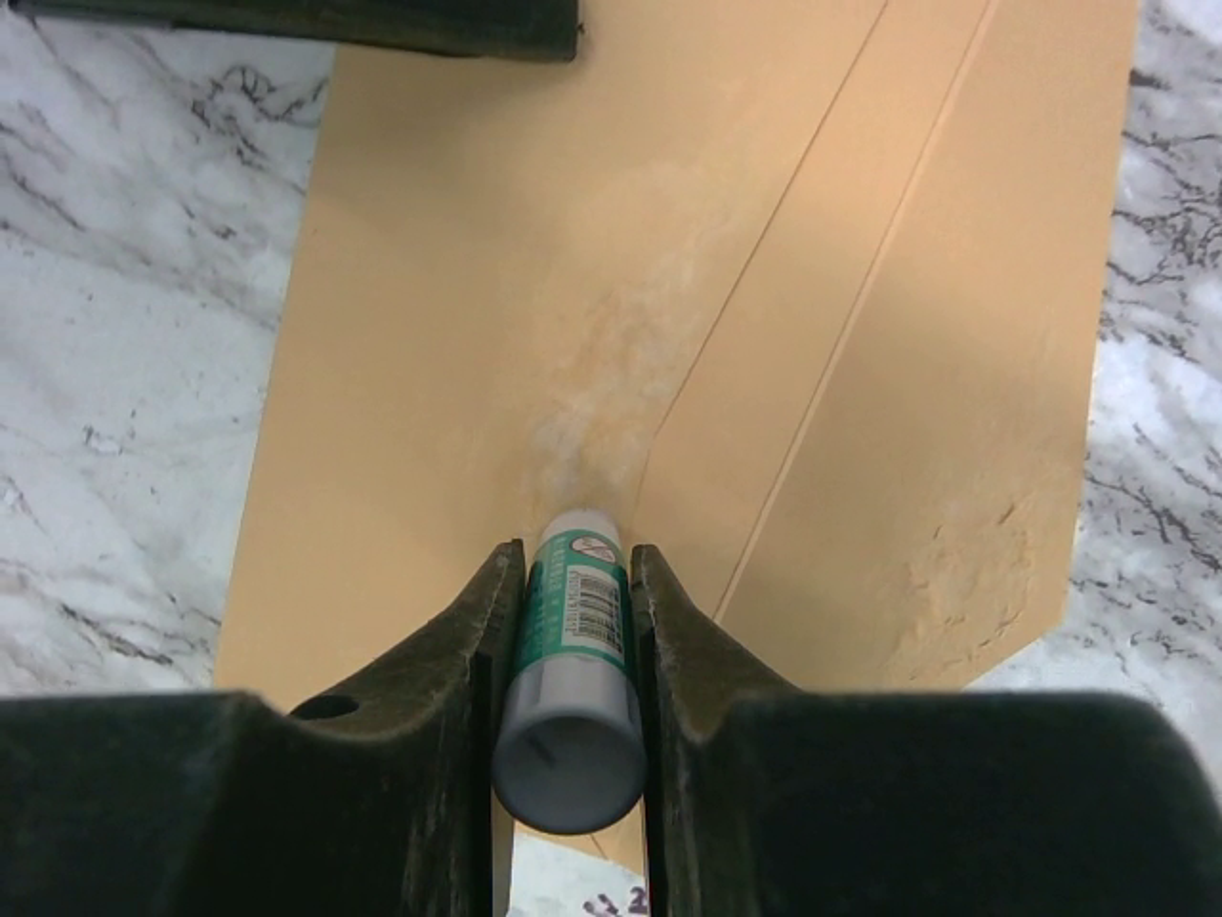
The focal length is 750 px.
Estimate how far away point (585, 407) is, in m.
0.157
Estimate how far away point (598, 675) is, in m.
0.098
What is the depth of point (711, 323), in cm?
14.9
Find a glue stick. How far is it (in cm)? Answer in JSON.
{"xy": [569, 746], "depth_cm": 9.2}
